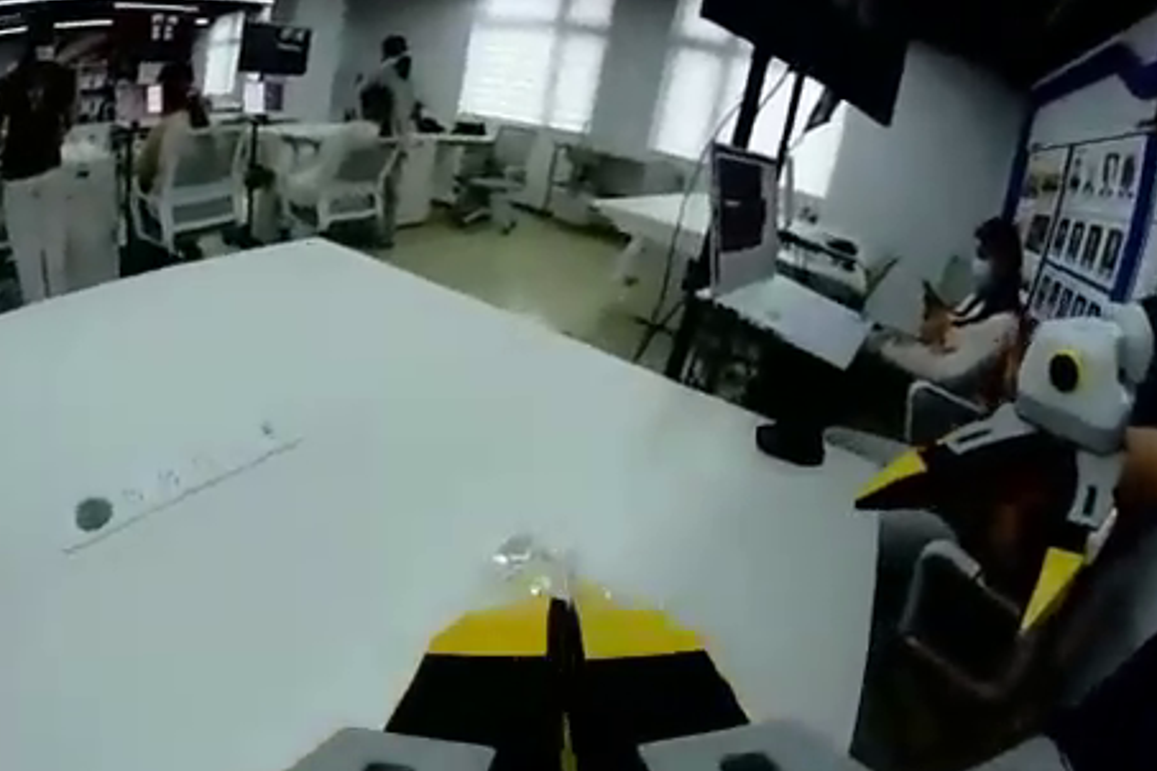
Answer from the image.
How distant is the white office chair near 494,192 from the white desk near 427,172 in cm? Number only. 68.1
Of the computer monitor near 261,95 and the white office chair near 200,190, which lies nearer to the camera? white office chair
